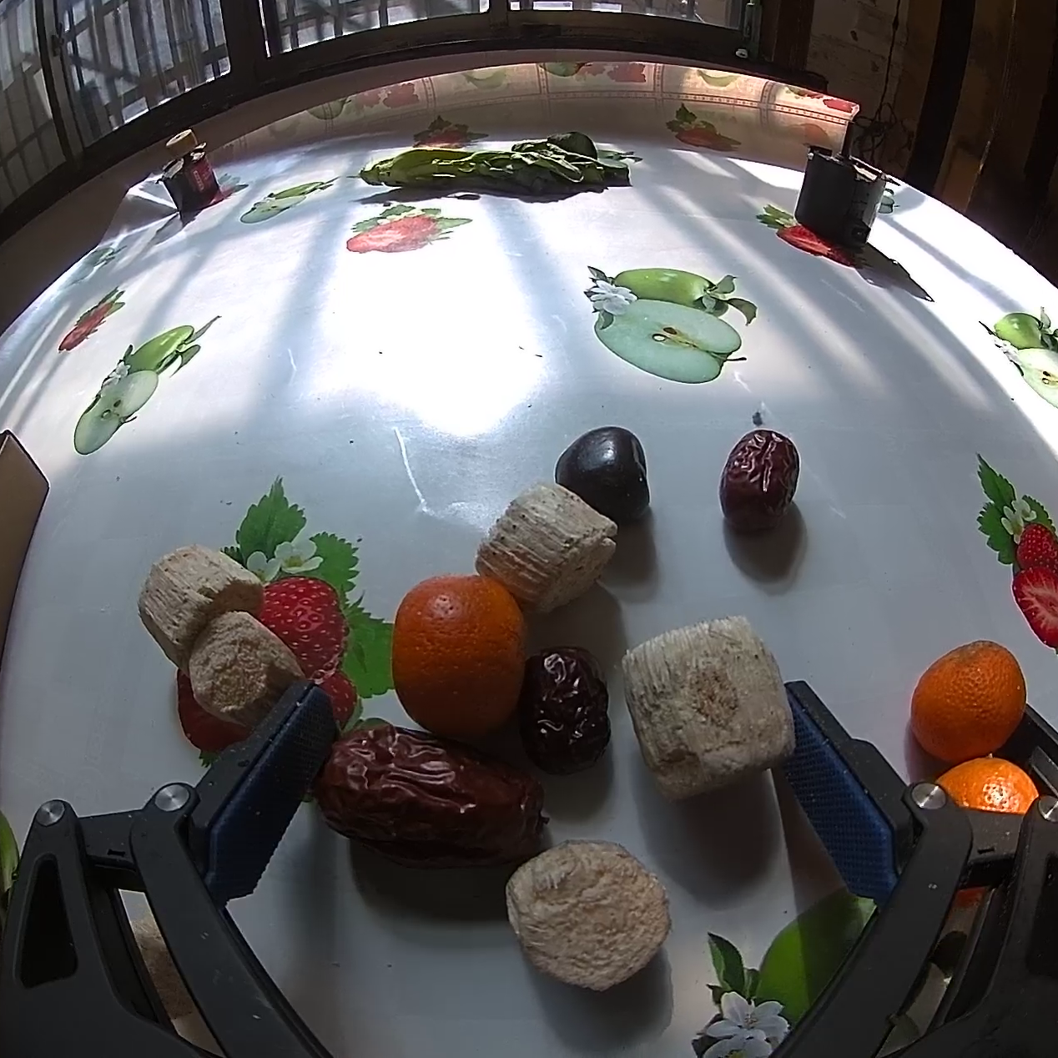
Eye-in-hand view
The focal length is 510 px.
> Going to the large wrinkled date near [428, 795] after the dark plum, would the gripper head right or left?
left
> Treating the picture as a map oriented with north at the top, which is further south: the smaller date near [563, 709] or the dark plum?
the smaller date
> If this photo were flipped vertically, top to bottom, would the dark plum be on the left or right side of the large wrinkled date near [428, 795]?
right
